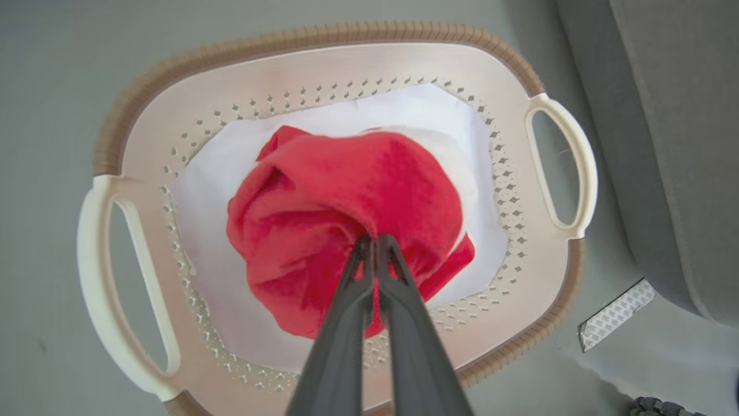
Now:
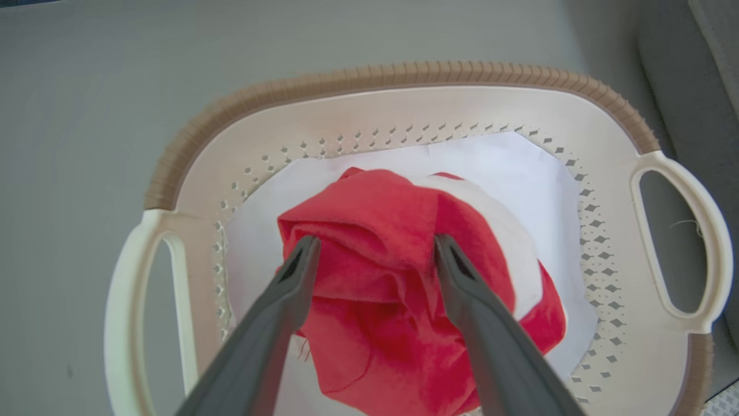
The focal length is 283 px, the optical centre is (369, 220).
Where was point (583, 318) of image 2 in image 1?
[497, 240]
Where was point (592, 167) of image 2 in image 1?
[497, 112]
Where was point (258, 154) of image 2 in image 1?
[192, 119]
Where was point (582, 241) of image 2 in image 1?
[494, 177]
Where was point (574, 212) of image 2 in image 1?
[486, 152]
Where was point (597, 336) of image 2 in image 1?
[508, 253]
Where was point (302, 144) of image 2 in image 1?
[234, 107]
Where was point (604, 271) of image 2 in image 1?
[510, 200]
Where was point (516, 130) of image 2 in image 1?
[432, 82]
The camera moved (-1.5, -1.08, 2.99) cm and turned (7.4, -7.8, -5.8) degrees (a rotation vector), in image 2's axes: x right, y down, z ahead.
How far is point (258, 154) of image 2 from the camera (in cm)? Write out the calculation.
Same point in image 1: (192, 119)
Lens distortion: small
With the camera's turn undone = (192, 119) rotated by (-7.4, 7.8, 5.8) degrees = (255, 150)
Parallax in y = 150 - 154 = -4 px, too small to triangulate
Depth by eye ≈ 16.8 cm
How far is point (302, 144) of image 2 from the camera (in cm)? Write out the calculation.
Same point in image 1: (234, 107)
Lens distortion: small
With the camera's turn undone = (234, 107) rotated by (-7.4, 7.8, 5.8) degrees = (292, 142)
Parallax in x = 292 - 302 = -10 px
Pixels from centre = 292 - 369 = -77 px
Depth = (focal length * move right - pixels from centre * move ahead) / parallax = (283 * (-1.5) - (-77) * 2.99) / (-10) = (-424.5 - (-230.23)) / (-10) = -194.27 / (-10) = 19.4 cm
